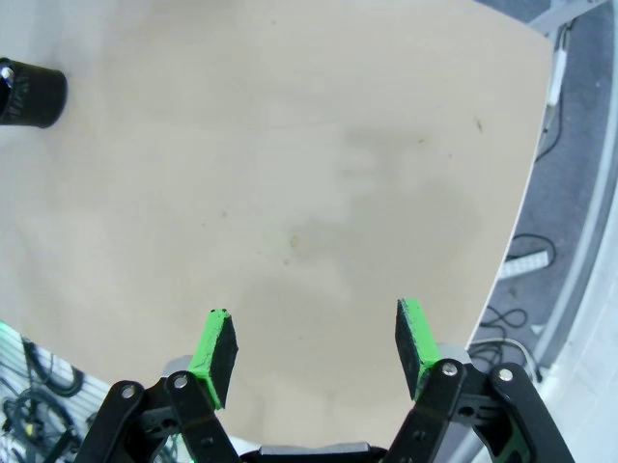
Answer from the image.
the pen holder near (29, 95) distance from lens ... 28 centimetres
more remote of pixel (442, 28) and pixel (345, 356) ... pixel (345, 356)
pixel (376, 247) range from camera ... 35 centimetres
depth reading for pixel (161, 137) ... 34 centimetres
pixel (294, 23) camera distance ... 31 centimetres
